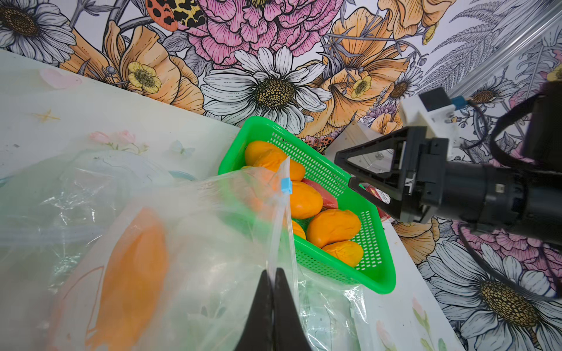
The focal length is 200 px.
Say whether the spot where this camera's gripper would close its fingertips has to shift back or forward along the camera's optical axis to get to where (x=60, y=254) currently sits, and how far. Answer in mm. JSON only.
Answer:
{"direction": "forward", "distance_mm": 122}

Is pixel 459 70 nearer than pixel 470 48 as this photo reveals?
No

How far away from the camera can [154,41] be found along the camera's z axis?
0.363m

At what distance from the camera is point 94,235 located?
24.4 centimetres

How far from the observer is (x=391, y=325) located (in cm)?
42.5

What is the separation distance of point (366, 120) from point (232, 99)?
17.95 inches

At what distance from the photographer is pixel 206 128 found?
47.2cm

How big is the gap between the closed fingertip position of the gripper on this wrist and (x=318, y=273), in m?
0.320

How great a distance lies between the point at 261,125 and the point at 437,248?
2.278 ft

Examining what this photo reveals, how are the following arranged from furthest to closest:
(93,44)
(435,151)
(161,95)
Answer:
(161,95), (93,44), (435,151)

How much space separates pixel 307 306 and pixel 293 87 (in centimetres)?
45.1

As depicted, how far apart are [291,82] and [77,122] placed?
0.423 meters

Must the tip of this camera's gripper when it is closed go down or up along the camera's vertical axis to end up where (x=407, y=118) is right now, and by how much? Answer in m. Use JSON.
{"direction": "up", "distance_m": 0.109}

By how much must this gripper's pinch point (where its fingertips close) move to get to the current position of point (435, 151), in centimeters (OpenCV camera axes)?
(15.4, -6.7, 9.4)

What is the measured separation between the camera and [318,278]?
0.377 metres

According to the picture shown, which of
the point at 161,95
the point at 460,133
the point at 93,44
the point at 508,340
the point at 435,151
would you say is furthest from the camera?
the point at 460,133

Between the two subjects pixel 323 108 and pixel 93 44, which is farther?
pixel 323 108

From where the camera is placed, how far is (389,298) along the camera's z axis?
0.470m

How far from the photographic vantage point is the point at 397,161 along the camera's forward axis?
0.206 m

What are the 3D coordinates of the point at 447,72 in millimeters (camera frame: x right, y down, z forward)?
(531, -281, 605)

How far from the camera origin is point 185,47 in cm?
38.2

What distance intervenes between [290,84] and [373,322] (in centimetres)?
52.8

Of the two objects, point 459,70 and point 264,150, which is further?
point 459,70

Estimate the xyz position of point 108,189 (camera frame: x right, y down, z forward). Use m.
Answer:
(-0.239, 0.027, 0.284)

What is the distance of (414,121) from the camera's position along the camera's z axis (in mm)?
234

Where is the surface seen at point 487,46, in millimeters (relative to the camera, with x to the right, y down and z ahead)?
(618, -333, 571)

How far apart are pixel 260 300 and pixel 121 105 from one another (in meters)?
0.454
